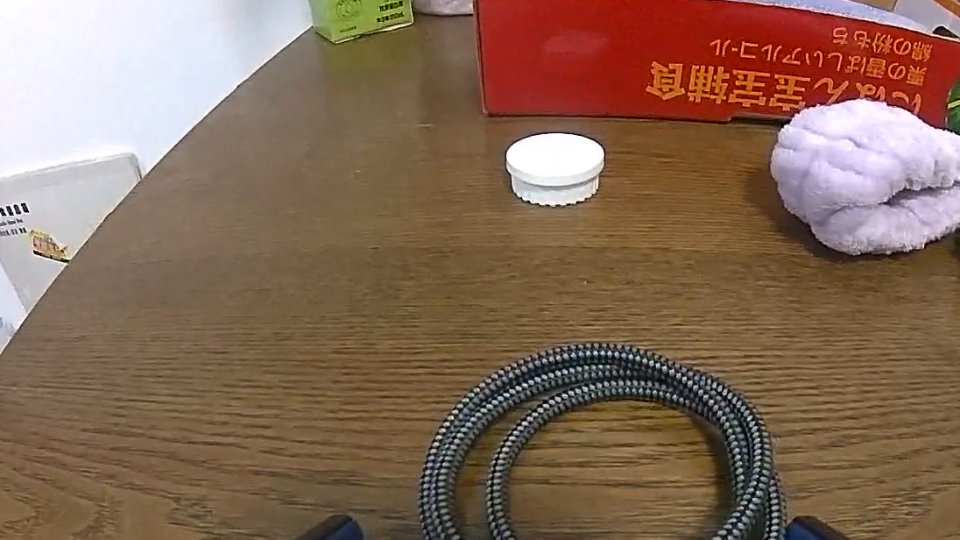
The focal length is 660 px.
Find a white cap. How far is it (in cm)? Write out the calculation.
Pixel: (554, 168)
Endpoints: (505, 170), (603, 170)
Span in pixels = 603 - 505 = 98 px
Real span: about 4.0 cm
Depth = focal length * real span / span in pixels = 660 * 4.0 / 98 = 26.9 cm
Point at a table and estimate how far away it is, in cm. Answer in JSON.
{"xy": [229, 352], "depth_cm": 20.4}
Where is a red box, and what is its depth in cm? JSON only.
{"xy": [754, 63], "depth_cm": 29.7}
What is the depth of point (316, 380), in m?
0.20
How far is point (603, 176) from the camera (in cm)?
28.1
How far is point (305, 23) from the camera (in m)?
0.59
